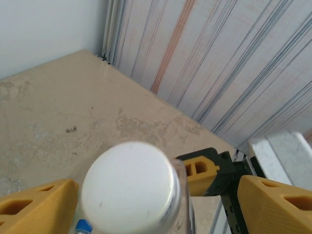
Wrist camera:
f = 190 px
jaw tip to the white cap at (x=128, y=191) distance:
26 mm
